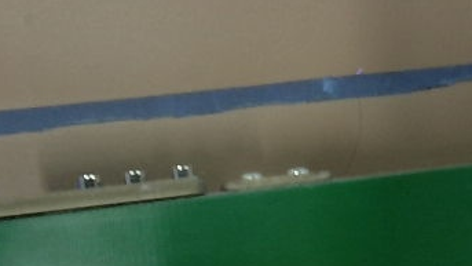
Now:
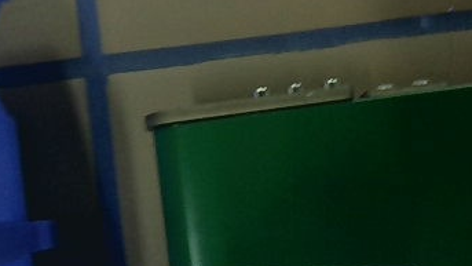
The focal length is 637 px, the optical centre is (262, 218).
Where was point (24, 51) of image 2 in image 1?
out of view
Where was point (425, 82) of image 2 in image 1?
[328, 157]
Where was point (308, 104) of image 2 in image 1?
[142, 200]
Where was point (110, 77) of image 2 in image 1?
out of view
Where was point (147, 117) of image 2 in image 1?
out of view
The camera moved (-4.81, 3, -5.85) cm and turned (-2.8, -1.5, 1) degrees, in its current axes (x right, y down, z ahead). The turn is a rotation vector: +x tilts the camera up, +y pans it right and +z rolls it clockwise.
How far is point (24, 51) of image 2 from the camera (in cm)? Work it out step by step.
In image 1: out of view, so can't triangulate
Depth by eye ≈ 31.1 cm
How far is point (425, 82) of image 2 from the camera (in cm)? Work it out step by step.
In image 1: (328, 157)
Lens distortion: small
With the camera's turn undone = (328, 157) rotated by (2.8, 1.5, -1) degrees = (344, 124)
Disparity in x = 344 - 425 = -81 px
Pixels from centre = 344 - 262 = 82 px
Depth = (focal length · move right - pixels from centre · move ahead) / disparity = (637 · (-4.81) - 82 · (-5.85)) / (-81) = (-3063.97 - (-479.7)) / (-81) = -2584.27 / (-81) = 31.9 cm
